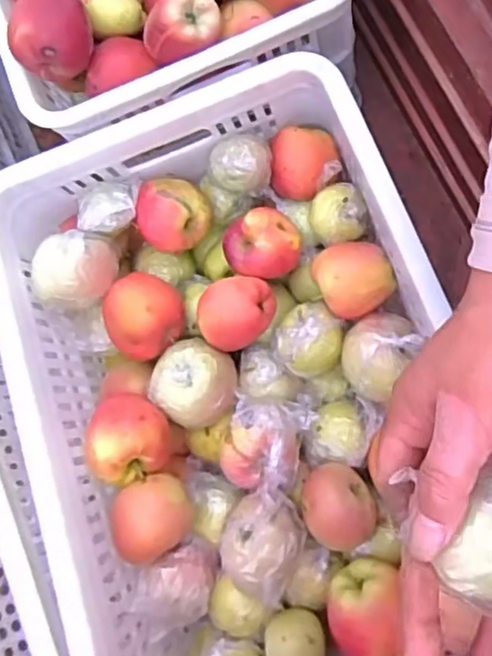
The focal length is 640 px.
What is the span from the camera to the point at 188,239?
63.9 cm

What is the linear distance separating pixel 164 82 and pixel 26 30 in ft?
0.424

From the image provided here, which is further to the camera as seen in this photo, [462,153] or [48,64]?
[462,153]

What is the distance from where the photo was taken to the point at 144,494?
1.912 ft

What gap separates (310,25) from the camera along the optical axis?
0.571m

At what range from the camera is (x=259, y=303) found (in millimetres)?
602

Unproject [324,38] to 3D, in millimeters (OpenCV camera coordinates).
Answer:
(83, -308, 633)

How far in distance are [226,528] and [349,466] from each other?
0.120 metres

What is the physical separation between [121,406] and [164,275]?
0.136 metres

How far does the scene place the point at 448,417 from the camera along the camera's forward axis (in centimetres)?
29.9

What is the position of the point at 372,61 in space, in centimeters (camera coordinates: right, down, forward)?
(17.1, -36.3, 81.3)

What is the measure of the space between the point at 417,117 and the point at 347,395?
0.386 m

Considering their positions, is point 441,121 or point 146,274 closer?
point 146,274

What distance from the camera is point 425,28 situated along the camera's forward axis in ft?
2.109

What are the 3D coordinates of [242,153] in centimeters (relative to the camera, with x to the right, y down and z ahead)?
(-0.3, -16.8, 59.3)

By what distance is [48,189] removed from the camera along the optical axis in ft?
2.045

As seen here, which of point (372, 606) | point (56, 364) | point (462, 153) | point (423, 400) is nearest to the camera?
point (423, 400)

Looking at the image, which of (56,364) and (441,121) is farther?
(441,121)

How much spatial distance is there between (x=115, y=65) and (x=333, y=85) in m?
0.221

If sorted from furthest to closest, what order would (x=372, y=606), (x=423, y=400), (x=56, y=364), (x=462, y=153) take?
(x=462, y=153) → (x=56, y=364) → (x=372, y=606) → (x=423, y=400)

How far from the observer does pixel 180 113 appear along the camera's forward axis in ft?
1.843

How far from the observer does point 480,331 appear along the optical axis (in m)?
0.300

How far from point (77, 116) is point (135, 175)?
0.266ft
